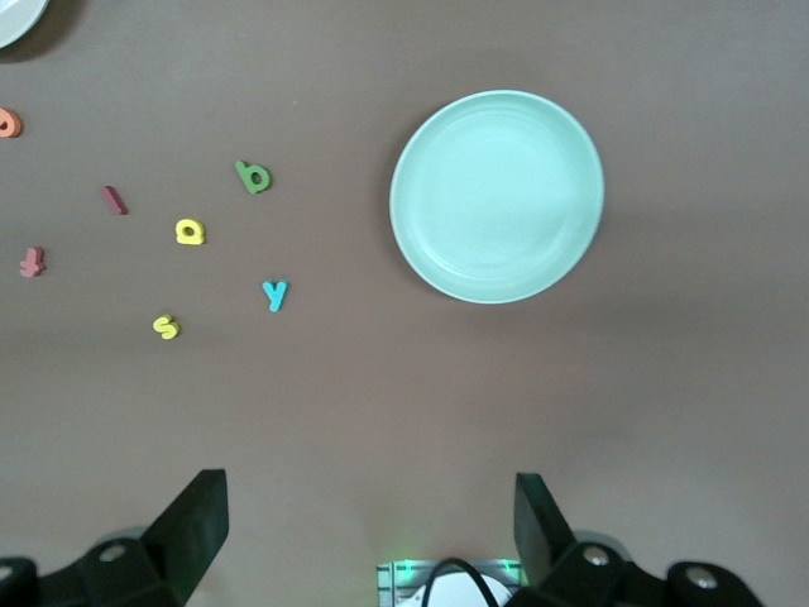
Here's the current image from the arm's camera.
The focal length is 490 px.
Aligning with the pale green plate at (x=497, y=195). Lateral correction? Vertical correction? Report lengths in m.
right by 0.101 m; up by 0.130 m
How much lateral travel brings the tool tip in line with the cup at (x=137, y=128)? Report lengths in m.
I can't see the cup here.
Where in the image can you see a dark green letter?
(x=253, y=176)
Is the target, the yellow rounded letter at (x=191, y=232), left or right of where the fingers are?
left
